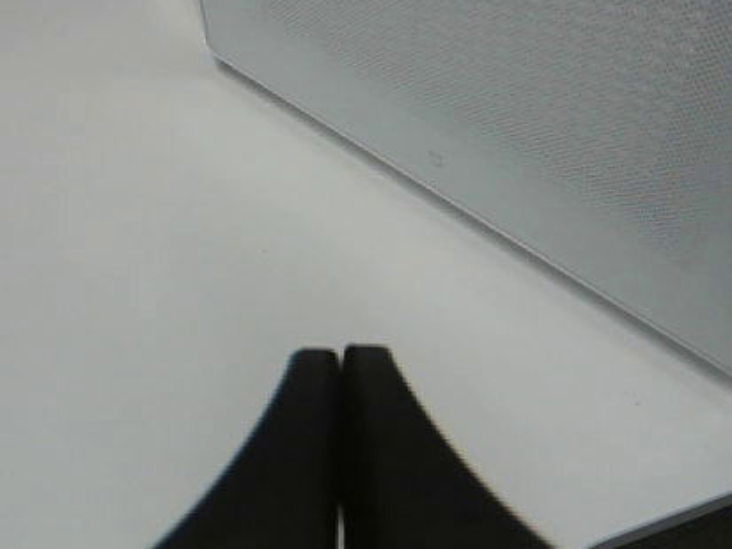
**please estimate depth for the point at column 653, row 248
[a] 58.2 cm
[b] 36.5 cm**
[b]

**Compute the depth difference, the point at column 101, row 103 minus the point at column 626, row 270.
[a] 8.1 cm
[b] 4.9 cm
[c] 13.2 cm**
[c]

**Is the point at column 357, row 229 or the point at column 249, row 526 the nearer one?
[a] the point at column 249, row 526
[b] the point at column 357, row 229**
[a]

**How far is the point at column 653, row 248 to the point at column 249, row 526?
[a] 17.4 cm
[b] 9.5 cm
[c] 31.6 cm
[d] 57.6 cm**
[c]

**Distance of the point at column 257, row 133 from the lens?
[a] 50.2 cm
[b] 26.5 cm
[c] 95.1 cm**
[a]

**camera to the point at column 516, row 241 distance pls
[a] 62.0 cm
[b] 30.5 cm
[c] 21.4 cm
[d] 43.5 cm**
[d]

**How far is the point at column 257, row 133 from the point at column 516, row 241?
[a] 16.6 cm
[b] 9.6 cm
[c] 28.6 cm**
[a]

